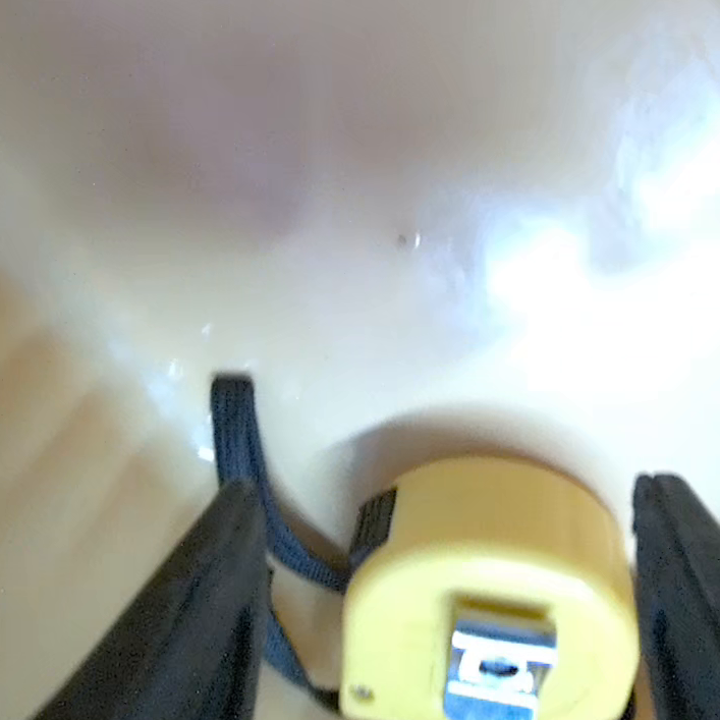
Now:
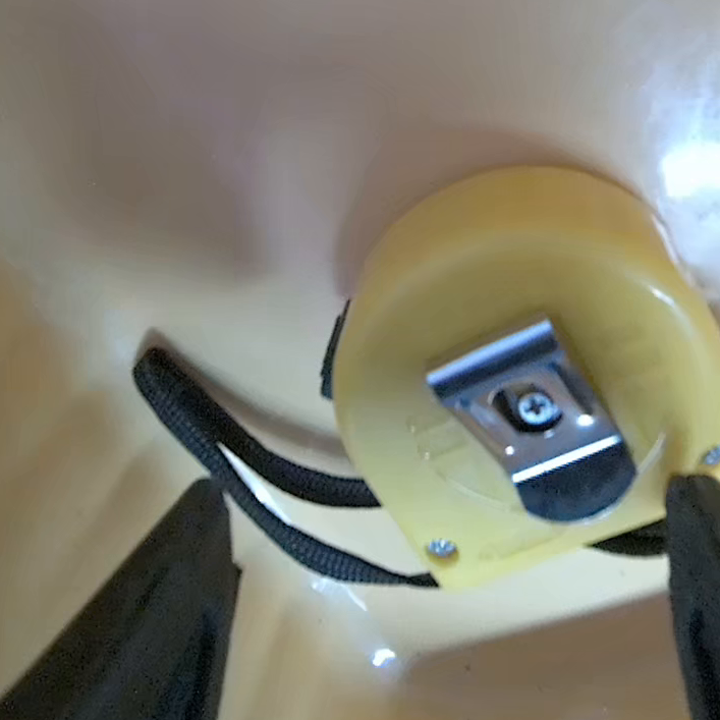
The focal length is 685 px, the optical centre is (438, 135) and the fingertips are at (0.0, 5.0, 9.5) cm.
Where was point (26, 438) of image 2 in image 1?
[31, 437]
